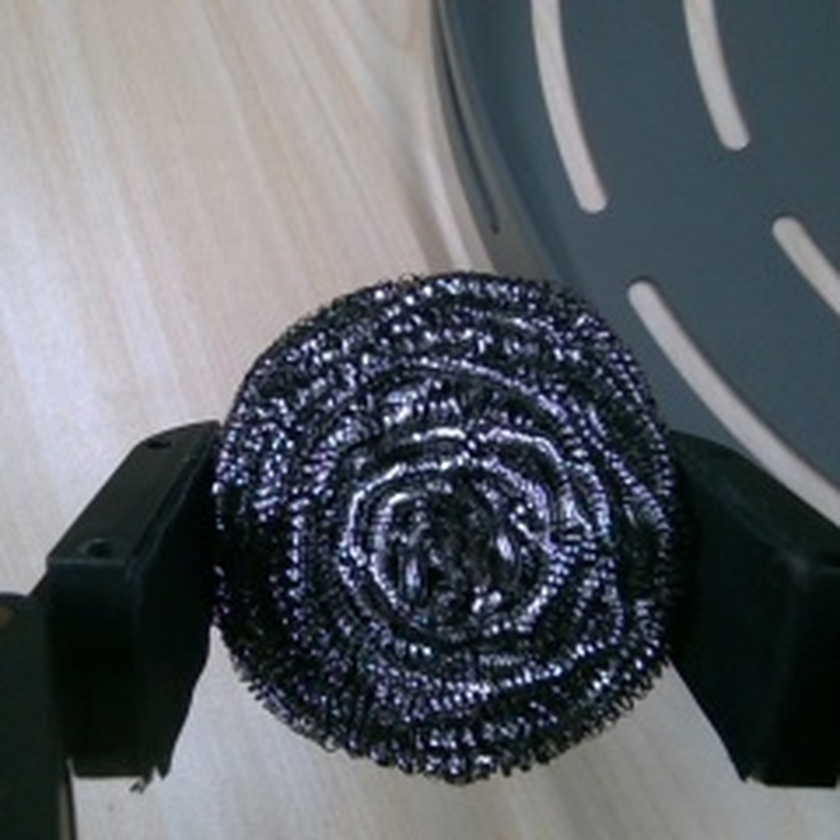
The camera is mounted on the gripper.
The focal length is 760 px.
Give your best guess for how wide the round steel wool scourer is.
about 42 mm

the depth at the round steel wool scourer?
about 68 mm

